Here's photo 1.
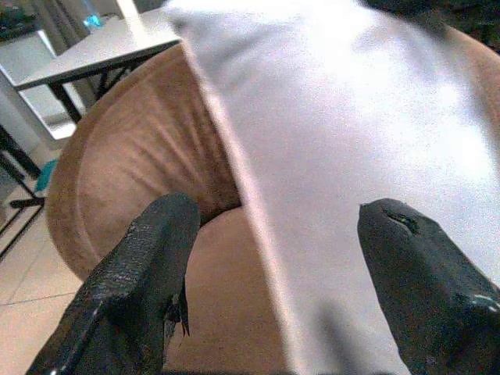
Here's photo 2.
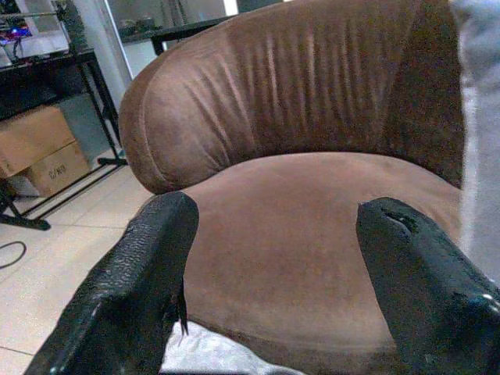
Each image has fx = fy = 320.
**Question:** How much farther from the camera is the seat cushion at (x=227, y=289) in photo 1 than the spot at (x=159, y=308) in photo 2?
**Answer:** 20.2 in

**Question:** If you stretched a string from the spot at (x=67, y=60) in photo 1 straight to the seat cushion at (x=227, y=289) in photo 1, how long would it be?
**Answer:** 32.8 in

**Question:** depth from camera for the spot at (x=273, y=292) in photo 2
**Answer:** 17.5 in

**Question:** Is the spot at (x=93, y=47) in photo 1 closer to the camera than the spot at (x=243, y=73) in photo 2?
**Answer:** Nope

